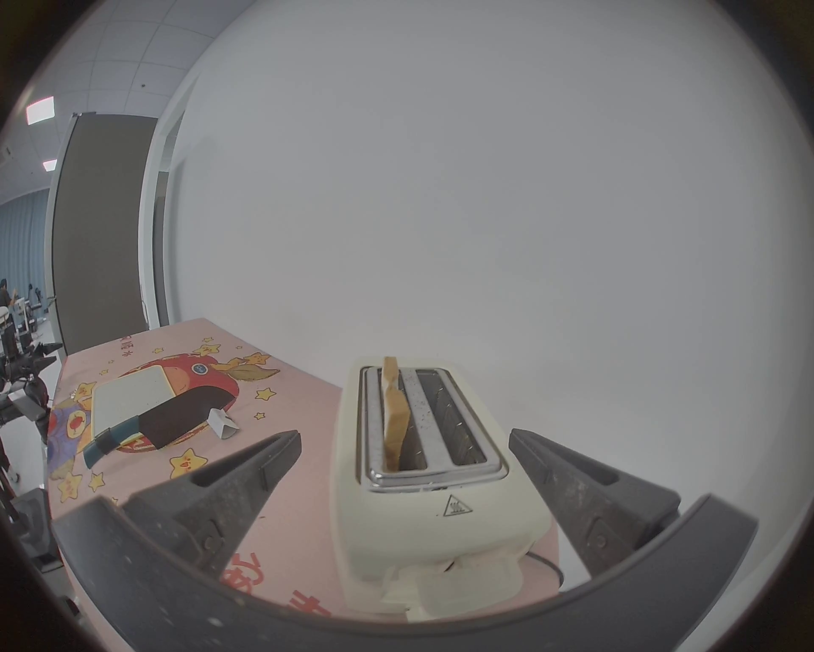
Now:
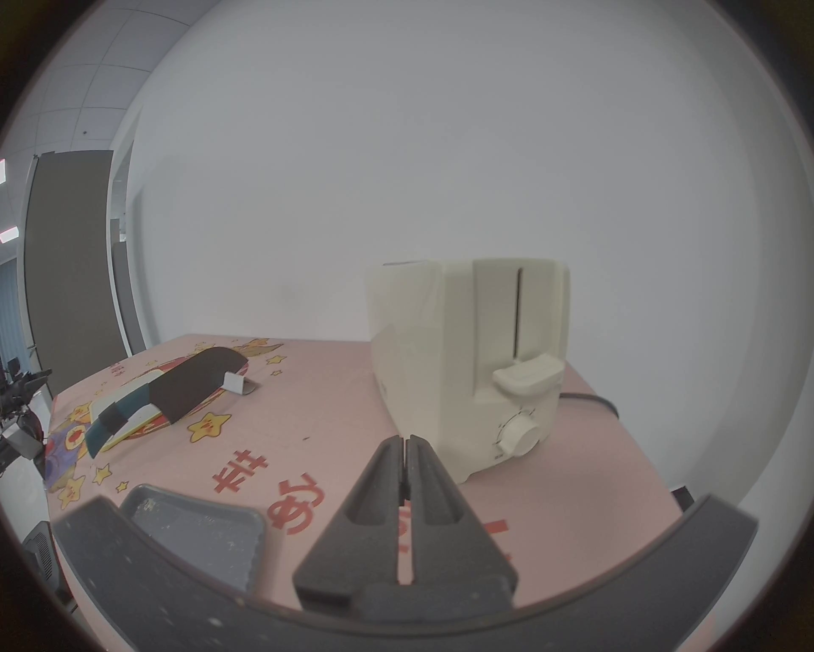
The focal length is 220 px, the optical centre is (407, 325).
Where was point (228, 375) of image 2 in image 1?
[213, 412]
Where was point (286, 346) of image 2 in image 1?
[281, 376]
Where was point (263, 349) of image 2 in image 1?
[258, 373]
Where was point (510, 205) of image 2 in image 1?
[551, 302]
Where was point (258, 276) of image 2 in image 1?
[267, 294]
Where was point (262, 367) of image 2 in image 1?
[249, 402]
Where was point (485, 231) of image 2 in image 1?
[511, 326]
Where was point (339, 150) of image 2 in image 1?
[364, 179]
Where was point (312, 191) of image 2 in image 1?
[328, 223]
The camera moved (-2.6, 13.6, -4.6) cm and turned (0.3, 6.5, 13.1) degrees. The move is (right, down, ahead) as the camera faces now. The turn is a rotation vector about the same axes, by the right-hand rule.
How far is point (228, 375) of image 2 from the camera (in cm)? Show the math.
In image 1: (213, 412)
Lens distortion: too large to triangulate
Depth by eye ~ 28.0 cm
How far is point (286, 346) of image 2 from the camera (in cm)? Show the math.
In image 1: (281, 376)
Lens distortion: too large to triangulate
Depth by eye ~ 46.0 cm
